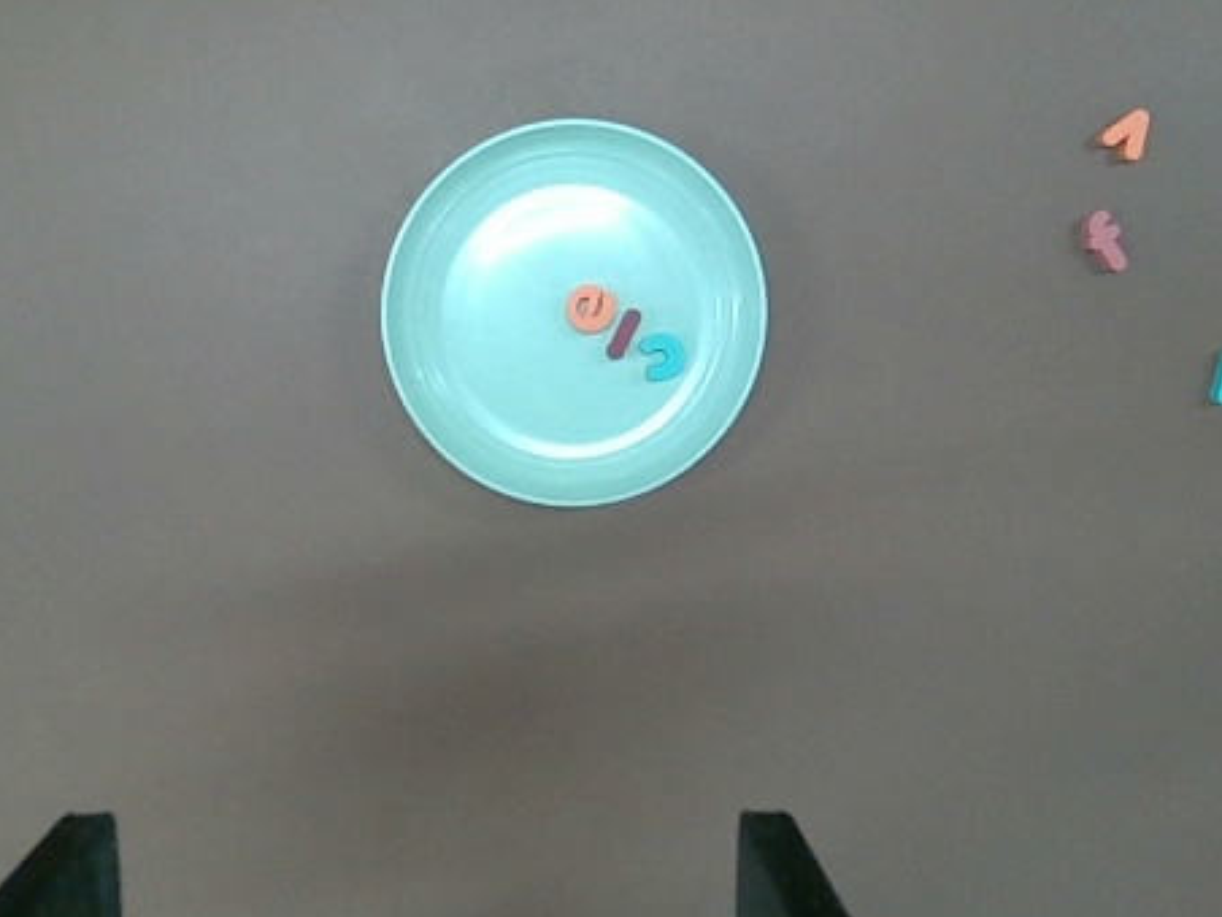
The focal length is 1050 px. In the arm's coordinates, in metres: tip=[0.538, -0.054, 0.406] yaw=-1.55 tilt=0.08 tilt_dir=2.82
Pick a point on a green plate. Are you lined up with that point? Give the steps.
Green plate: at (517, 388)
Spot straight below the gripper: (497, 436)
Error right in the picture ≈ 0.011 m
Error up in the picture ≈ 0.025 m
Picture right, in the arm's axes = (cos(yaw), sin(yaw)) = (cos(-1.55), sin(-1.55)) = (0.021, -1.000)
Picture up, in the arm's axes = (-sin(yaw), cos(yaw)) = (1.000, 0.021)
Move = error right * picture right + error up * picture up = 0.011 * (0.021, -1.000) + 0.025 * (1.000, 0.021) = (0.025, -0.010) m
Target = tip + move = (0.538, -0.054) + (0.025, -0.010) = (0.563, -0.064) m
Length of the move = sqrt(0.025^2 + (-0.010)^2) = 0.027 m
Lined up (within 0.02 m)? 0.027 >= 0.02, so no
